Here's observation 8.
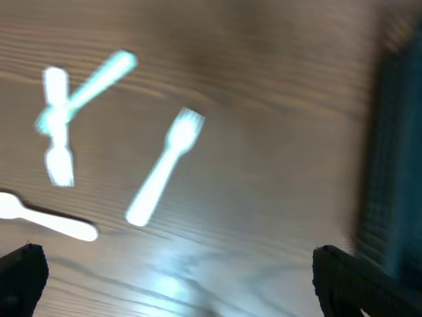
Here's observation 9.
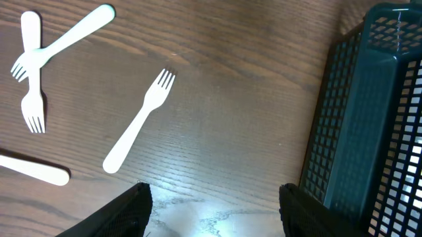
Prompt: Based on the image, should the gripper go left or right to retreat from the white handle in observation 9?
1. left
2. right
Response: 2

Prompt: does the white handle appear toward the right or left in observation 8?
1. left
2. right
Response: 1

